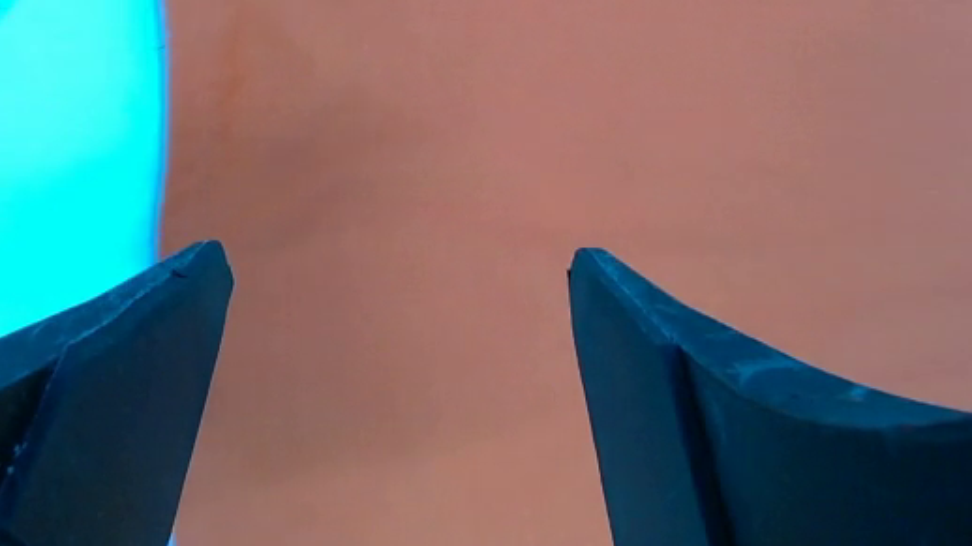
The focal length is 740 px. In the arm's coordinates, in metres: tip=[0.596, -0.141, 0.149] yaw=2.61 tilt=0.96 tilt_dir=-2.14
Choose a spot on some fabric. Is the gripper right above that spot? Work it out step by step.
Fabric: pixel (417, 115)
Spot straight below the gripper: (391, 249)
Gap right in the image ≈ 0.009 m
Gap up in the image ≈ 0.049 m
Image right, in the arm's axes = (cos(yaw), sin(yaw)) = (cos(2.61), sin(2.61)) = (-0.862, 0.507)
Image up, in the arm's axes = (-sin(yaw), cos(yaw)) = (-0.507, -0.862)
Move = gap right × image right + gap up × image up = 0.009 × (-0.862, 0.507) + 0.049 × (-0.507, -0.862) = (-0.033, -0.038) m
Target = tip + move = (0.596, -0.141) + (-0.033, -0.038) = (0.563, -0.179) m
Distance to move = √((-0.033)² + (-0.038)²) = 0.050 m
Lined up (within 0.02 m)? 0.050 ≥ 0.02, so no
